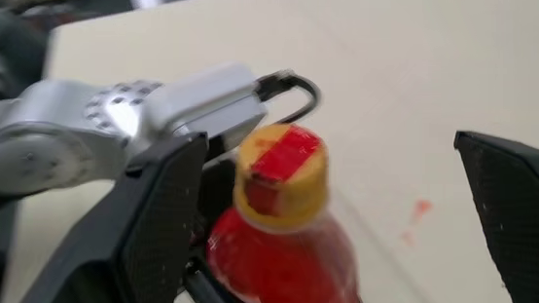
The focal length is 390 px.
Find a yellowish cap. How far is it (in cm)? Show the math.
Location: (281, 178)
Edge pixels: (280, 125), (280, 229)
Span in the image = 229 - 125 = 104 px
Physical span ≈ 3.0 cm
Depth = focal length · physical span / span in the image = 390 · 3.0 / 104 = 11.2 cm
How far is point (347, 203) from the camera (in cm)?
33.1
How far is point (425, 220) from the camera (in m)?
0.313
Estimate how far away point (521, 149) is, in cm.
8.0
